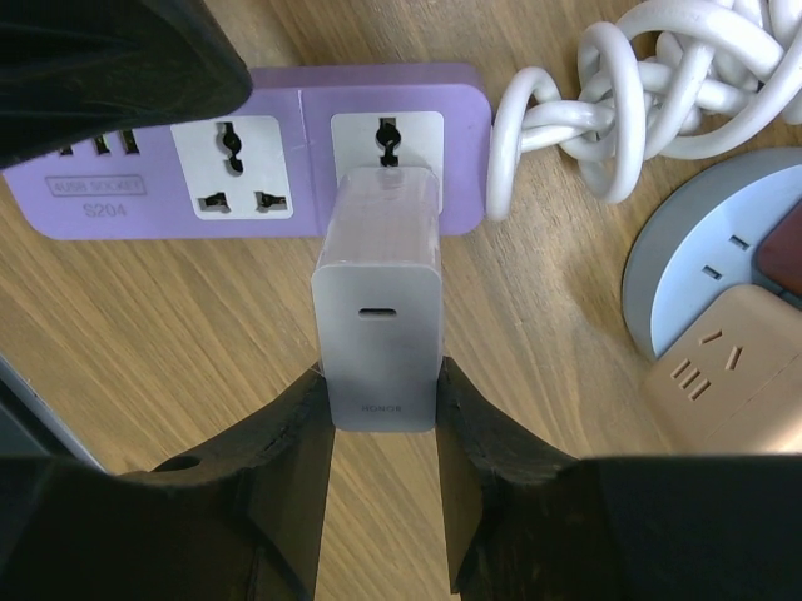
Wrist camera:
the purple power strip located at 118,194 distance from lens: 6.4 in.
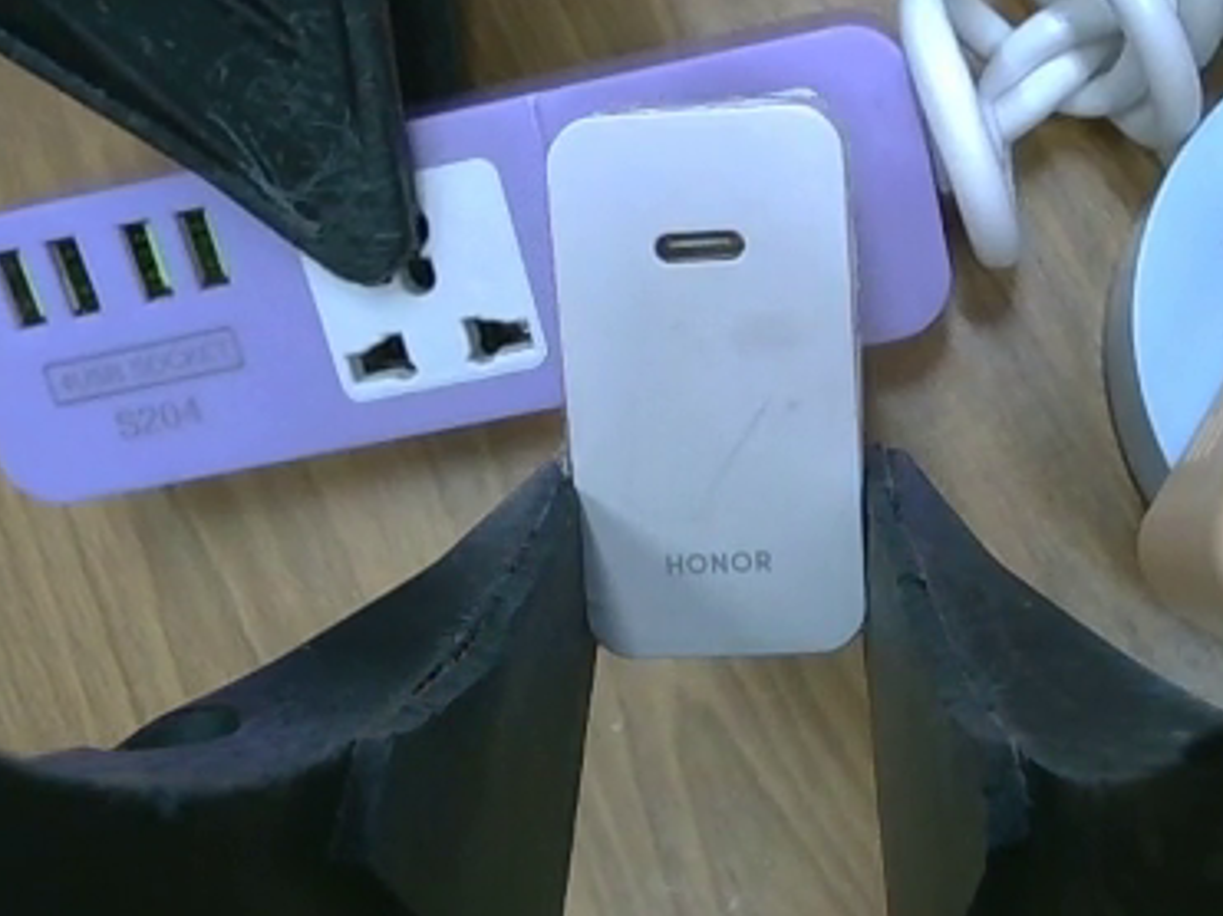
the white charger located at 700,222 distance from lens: 5.1 in.
